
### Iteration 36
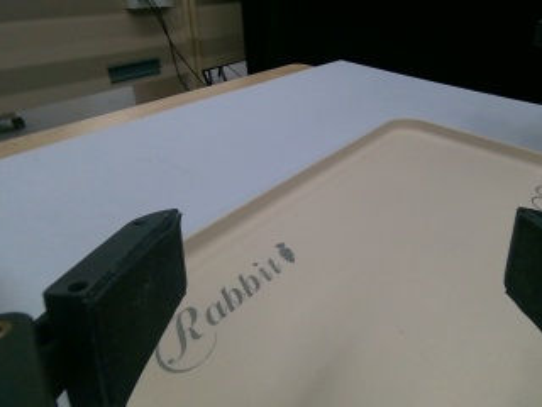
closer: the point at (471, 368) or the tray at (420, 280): The point at (471, 368).

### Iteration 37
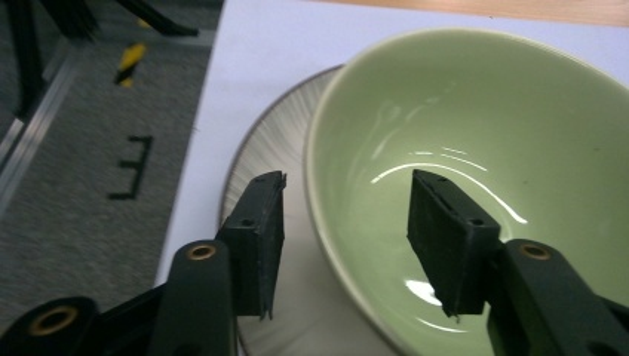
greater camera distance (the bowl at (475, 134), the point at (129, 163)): The point at (129, 163).
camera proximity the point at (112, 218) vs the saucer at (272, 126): The saucer at (272, 126).

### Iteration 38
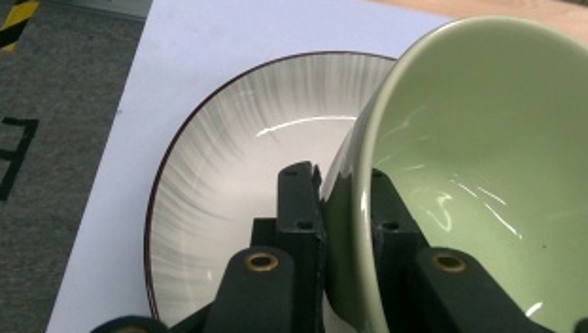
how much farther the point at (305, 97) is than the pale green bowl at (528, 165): 59 millimetres.
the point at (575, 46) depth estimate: 101 millimetres.
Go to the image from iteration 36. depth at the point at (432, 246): 237 millimetres.
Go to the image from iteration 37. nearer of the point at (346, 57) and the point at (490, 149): The point at (490, 149).
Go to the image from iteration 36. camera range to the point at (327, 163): 321 millimetres.
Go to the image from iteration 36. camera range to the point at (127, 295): 71 millimetres.
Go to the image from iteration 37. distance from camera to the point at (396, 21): 235 millimetres.
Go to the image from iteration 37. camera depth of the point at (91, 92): 957 millimetres.
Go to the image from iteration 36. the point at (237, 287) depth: 213 millimetres.
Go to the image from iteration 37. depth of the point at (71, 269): 720 millimetres.
